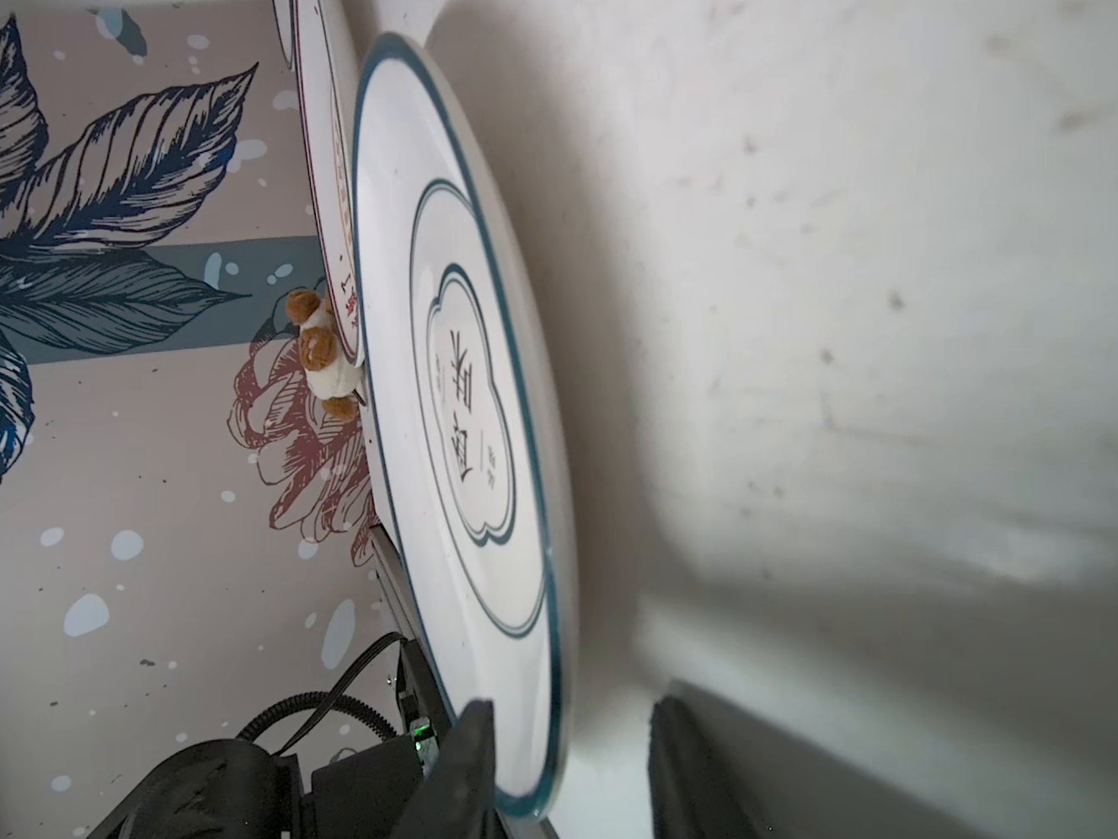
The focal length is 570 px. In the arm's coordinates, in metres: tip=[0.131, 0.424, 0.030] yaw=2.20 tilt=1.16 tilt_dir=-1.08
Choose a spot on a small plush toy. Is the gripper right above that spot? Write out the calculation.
Small plush toy: pixel (331, 373)
Going straight down, the gripper lands at: (565, 726)
Offset right in the image: about -0.339 m
Offset up in the image: about -0.033 m, ignoring height (the point only appears above the landing spot because of the viewpoint)
Image right, in the arm's axes = (cos(yaw), sin(yaw)) = (cos(2.20), sin(2.20)) = (-0.589, 0.808)
Image up, in the arm's axes = (-sin(yaw), cos(yaw)) = (-0.808, -0.589)
Move = offset right * image right + offset up * image up = -0.339 * (-0.589, 0.808) + (-0.033) * (-0.808, -0.589) = (0.226, -0.254) m
Target = tip + move = (0.131, 0.424) + (0.226, -0.254) = (0.357, 0.170) m
Distance to move = sqrt(0.226^2 + (-0.254)^2) = 0.340 m
Lined up (within 0.02 m)? 0.340 >= 0.02, so no
